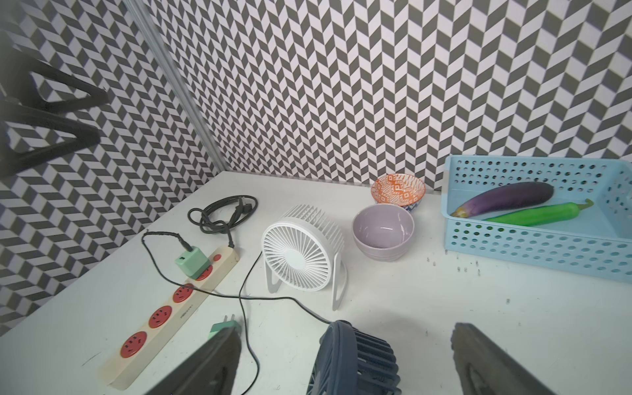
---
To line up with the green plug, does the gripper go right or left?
Left.
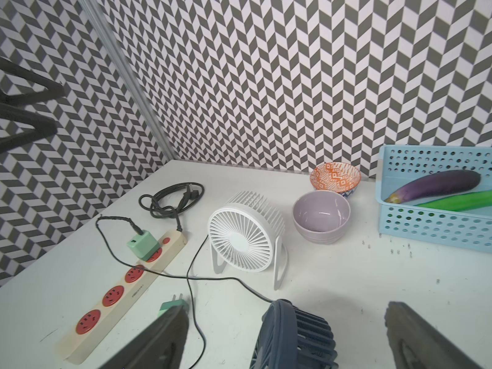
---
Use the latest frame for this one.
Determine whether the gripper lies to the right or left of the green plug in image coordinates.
Right.
